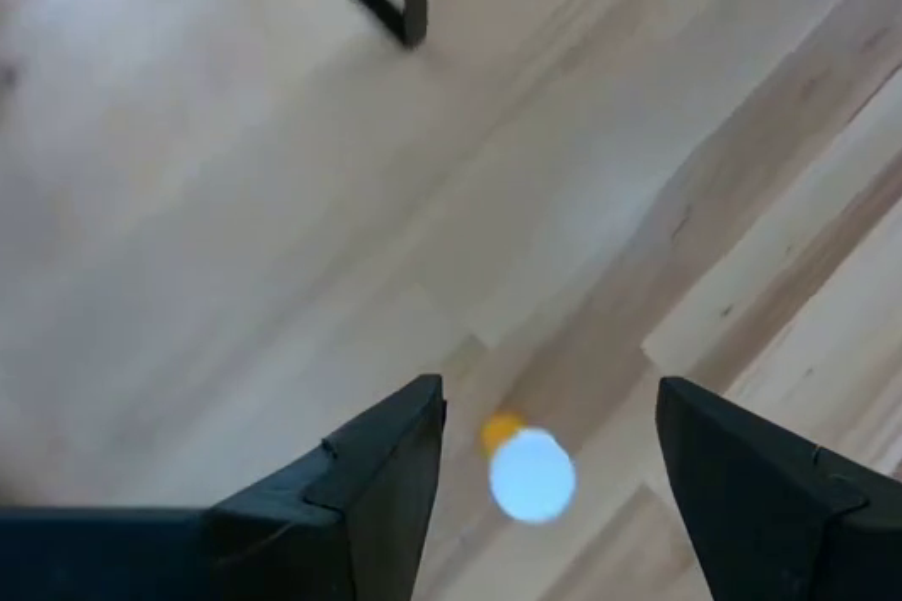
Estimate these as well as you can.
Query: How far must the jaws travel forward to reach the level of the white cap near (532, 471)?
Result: 0.044 m
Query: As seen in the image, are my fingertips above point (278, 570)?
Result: yes
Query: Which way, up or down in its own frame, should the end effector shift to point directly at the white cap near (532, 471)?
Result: down
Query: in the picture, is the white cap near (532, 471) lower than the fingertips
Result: yes
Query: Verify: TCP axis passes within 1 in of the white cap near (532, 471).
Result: no
